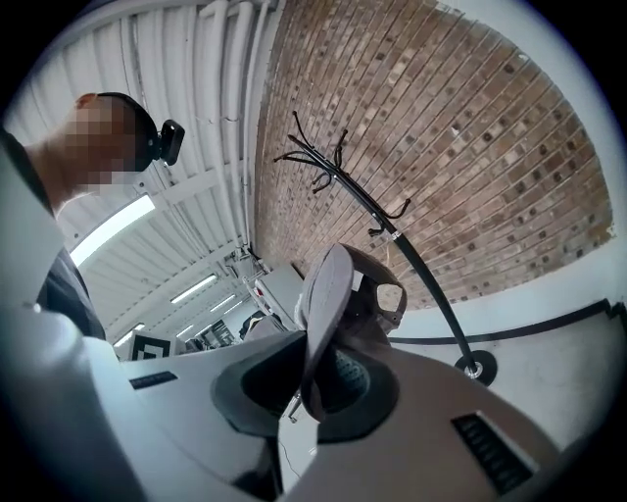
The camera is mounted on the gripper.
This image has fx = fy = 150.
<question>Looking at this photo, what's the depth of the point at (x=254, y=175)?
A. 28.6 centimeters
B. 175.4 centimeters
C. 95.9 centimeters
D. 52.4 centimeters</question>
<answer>B</answer>
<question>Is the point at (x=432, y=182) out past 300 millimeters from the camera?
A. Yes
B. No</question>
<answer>A</answer>
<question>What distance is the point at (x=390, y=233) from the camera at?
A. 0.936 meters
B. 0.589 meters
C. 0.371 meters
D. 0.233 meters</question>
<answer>B</answer>
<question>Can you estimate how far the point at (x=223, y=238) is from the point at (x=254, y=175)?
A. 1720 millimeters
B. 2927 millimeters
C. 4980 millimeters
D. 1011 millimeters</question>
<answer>A</answer>
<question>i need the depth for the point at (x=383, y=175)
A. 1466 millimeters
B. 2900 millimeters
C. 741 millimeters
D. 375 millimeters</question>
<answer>C</answer>
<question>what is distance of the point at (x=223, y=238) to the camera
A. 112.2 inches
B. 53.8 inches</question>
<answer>A</answer>
